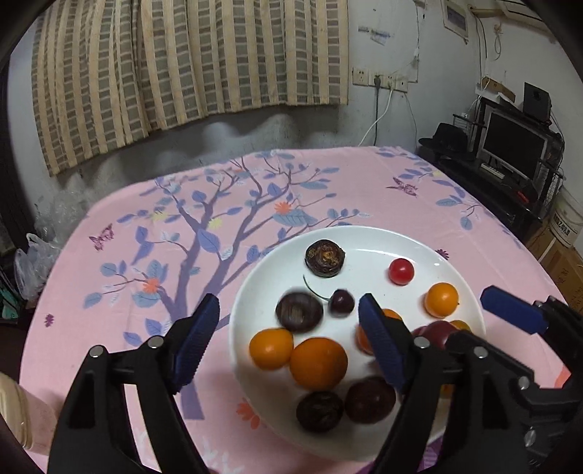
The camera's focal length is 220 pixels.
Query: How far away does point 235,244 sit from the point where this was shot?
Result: ~30.2 centimeters.
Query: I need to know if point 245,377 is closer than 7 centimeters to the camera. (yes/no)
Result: No.
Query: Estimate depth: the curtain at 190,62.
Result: ~53.8 centimeters.
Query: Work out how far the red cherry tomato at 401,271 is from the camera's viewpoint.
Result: ~22.5 centimeters.
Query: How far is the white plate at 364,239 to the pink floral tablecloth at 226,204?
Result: ~23.4 centimeters.
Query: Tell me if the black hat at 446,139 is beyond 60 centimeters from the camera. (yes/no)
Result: Yes.
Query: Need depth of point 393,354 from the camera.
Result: ~6.9 centimeters.
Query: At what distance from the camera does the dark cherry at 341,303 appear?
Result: ~20.2 centimeters.
